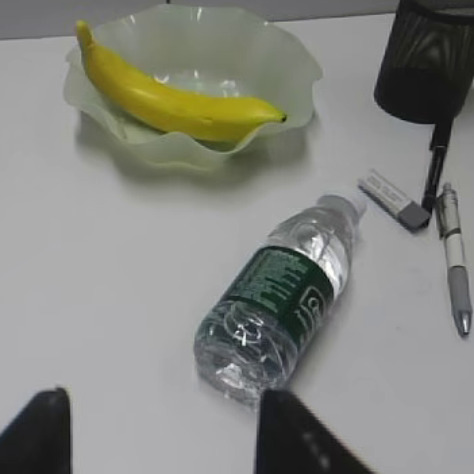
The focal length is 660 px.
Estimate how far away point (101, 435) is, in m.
0.389
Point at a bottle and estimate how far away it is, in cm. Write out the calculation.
Location: (253, 336)
Edge pixels: (245, 267), (325, 314)
Apparent size = √((325 - 245)² + (314 - 267)²) = 93 px
True size ≈ 5.6 cm
Distance = focal length · true size / apparent size = 660 · 5.6 / 93 = 39.7 cm
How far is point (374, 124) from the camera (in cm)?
59.1
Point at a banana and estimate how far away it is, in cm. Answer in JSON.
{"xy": [169, 108], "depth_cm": 55.3}
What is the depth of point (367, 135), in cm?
58.1
